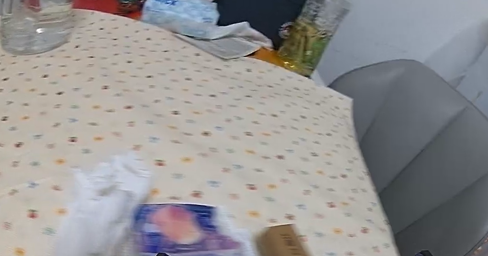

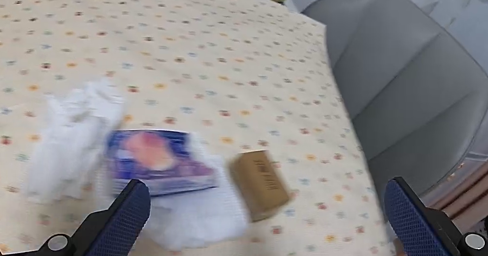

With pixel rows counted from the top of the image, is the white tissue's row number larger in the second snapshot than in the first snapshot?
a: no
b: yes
a
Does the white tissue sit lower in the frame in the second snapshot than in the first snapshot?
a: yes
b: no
b
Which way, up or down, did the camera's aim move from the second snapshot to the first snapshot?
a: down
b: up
b
